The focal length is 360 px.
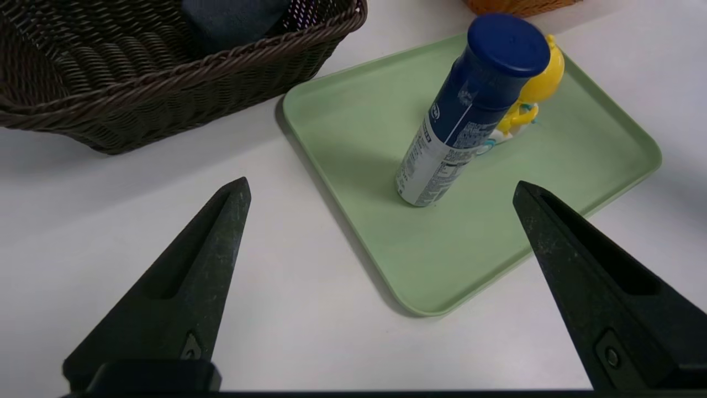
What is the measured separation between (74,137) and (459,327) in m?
0.35

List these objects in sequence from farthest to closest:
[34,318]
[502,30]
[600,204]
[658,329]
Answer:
[600,204], [34,318], [502,30], [658,329]

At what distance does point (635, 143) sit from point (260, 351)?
0.48 metres

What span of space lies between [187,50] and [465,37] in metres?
0.34

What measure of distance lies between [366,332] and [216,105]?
0.25 metres

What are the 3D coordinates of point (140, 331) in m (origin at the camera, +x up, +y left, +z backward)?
(-0.025, 0.040, -0.067)

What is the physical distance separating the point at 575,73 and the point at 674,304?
1.612 feet

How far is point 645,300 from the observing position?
0.07 meters

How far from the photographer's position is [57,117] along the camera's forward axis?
0.736 ft

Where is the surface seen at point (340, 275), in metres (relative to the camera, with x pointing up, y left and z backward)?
(-0.064, 0.011, -0.306)

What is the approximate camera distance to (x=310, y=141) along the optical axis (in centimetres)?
36.0

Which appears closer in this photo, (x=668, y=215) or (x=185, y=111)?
(x=185, y=111)

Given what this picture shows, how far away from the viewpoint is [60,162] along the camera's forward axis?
314 mm

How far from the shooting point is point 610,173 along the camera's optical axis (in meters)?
0.40

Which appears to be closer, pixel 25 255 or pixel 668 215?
pixel 25 255

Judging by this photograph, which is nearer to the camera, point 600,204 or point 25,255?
point 25,255

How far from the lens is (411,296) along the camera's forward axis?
0.999 ft

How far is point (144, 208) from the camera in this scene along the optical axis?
0.31 metres

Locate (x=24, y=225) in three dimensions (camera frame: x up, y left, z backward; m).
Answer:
(-0.020, 0.266, -0.286)

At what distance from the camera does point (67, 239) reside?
28.6 cm

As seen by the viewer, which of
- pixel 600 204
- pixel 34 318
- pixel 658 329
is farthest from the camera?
pixel 600 204

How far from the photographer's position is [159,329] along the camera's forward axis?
0.221ft

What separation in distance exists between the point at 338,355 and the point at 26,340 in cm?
22.3
